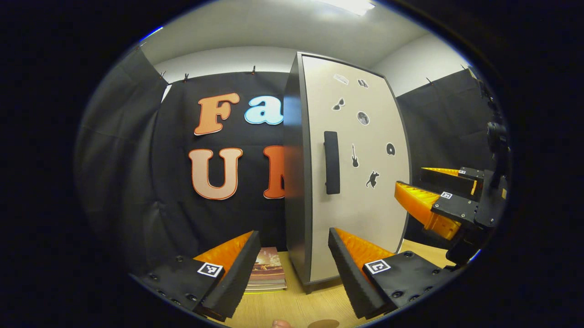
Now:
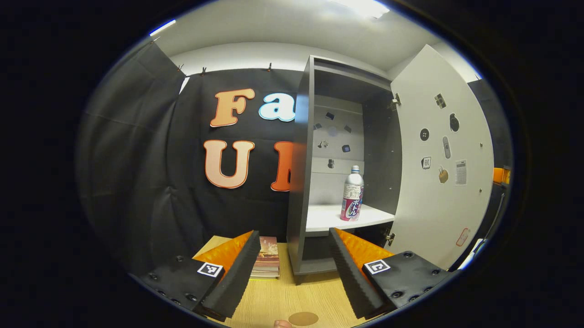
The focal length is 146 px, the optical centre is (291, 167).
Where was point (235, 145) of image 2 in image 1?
[222, 153]
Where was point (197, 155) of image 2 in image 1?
[183, 166]
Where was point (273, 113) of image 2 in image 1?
[259, 117]
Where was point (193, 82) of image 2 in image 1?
[175, 89]
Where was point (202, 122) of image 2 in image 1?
[186, 131]
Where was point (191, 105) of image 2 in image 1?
[174, 114]
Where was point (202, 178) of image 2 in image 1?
[190, 191]
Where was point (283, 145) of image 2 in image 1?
[273, 150]
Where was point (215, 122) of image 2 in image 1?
[199, 130]
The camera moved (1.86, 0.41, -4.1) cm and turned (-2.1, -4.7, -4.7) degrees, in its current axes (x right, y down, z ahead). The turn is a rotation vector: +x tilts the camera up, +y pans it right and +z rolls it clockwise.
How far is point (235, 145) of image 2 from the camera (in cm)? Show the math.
In image 1: (222, 153)
Lens distortion: small
Without the rotation = (222, 153) rotated by (2.1, 4.7, 4.7) degrees = (237, 143)
Parallax in x = 237 - 235 = 2 px, too small to triangulate
Depth ≈ 75.3 cm
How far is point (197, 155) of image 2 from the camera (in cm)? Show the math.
In image 1: (183, 166)
Lens distortion: too large to triangulate
Depth ≈ 75.4 cm
